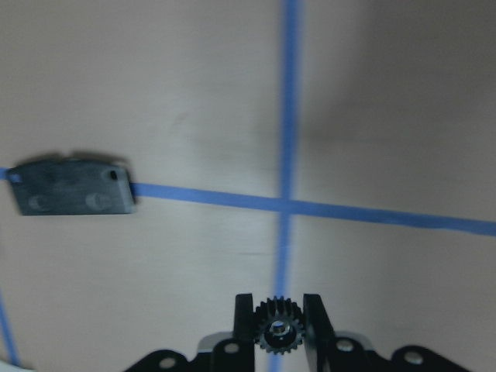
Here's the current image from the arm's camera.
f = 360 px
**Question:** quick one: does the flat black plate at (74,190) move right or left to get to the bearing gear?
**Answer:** right

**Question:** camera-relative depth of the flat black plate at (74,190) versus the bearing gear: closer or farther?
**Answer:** farther

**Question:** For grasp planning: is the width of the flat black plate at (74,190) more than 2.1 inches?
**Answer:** no

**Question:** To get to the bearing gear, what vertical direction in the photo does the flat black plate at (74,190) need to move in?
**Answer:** down

